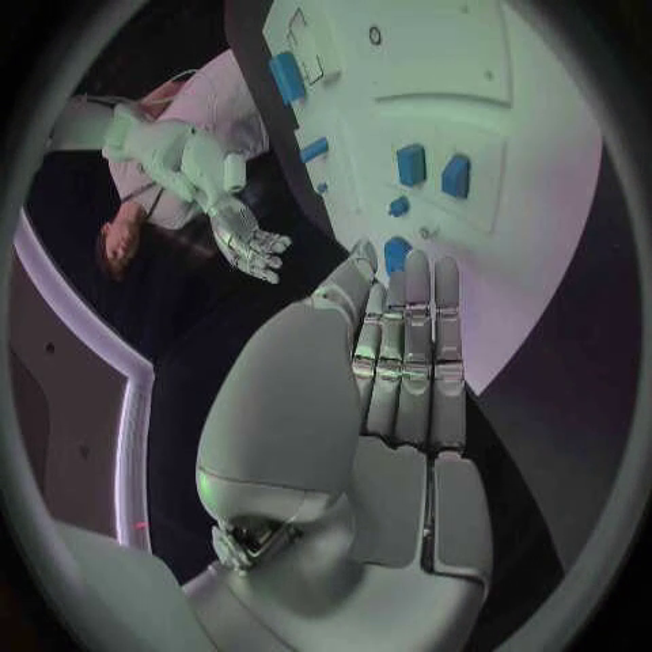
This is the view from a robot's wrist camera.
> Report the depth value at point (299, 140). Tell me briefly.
Maybe 0.279 meters.
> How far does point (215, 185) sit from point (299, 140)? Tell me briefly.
Straight line: 0.169 meters.
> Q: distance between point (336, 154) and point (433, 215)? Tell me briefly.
Approximately 0.162 meters.
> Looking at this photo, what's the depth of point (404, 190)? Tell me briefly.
Roughly 0.142 meters from the viewpoint.
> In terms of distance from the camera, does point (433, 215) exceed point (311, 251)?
no
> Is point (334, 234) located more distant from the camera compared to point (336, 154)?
yes
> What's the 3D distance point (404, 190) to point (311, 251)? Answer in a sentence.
My estimate is 0.747 meters.
